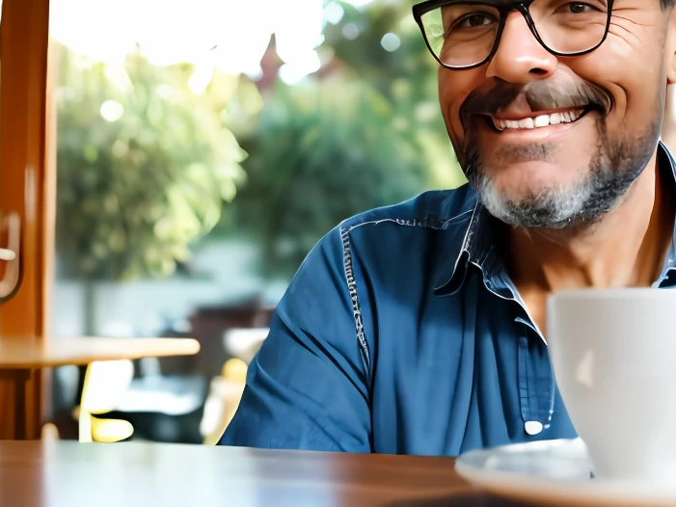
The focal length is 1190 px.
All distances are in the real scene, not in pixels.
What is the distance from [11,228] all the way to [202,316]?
0.80m

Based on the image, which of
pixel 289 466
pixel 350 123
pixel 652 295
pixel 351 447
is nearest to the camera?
pixel 652 295

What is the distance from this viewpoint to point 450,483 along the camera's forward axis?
527mm

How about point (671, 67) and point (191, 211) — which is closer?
point (671, 67)

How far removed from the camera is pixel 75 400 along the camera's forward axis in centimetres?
429

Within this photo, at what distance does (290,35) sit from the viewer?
3.95m

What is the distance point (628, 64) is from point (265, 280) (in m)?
2.89

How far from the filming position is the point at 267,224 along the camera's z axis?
405 cm

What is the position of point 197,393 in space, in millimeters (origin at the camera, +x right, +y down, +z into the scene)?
(-483, 482, 4137)

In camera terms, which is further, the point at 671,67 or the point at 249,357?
the point at 249,357

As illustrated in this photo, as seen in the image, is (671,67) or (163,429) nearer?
(671,67)

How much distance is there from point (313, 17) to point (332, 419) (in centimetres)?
297

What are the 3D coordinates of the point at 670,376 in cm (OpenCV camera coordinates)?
(12, 4, 41)

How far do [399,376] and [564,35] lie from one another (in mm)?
382

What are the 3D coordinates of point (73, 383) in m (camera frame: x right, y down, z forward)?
(-0.95, 0.47, 4.35)

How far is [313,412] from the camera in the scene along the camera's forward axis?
1077mm

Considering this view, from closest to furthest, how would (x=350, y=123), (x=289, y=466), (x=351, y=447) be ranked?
1. (x=289, y=466)
2. (x=351, y=447)
3. (x=350, y=123)

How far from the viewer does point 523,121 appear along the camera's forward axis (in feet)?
3.92

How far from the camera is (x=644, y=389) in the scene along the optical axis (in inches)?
16.4

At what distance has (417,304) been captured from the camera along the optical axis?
46.1 inches

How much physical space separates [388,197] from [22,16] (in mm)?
1558

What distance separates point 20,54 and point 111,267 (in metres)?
0.84

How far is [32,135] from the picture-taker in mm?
4311
